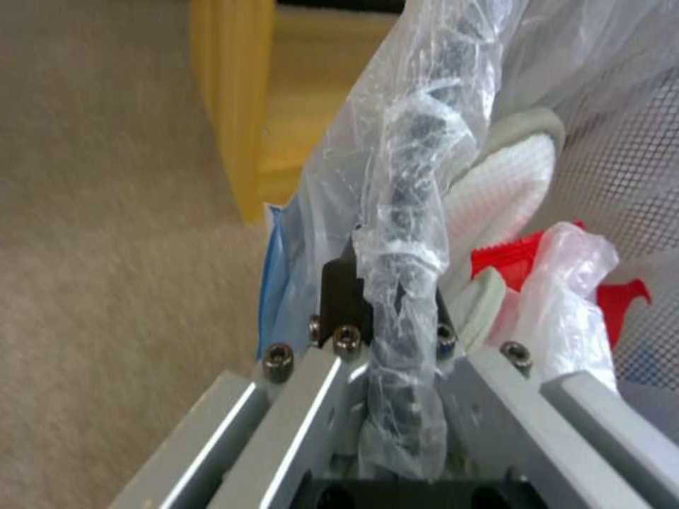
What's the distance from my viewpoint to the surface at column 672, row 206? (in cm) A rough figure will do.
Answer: 19 cm
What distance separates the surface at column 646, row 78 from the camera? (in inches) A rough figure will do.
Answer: 7 in
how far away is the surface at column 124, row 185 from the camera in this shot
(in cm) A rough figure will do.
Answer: 56 cm
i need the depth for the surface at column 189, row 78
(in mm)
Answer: 738 mm
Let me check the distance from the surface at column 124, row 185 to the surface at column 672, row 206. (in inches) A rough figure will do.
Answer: 26 in
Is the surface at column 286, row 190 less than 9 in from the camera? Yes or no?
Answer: no
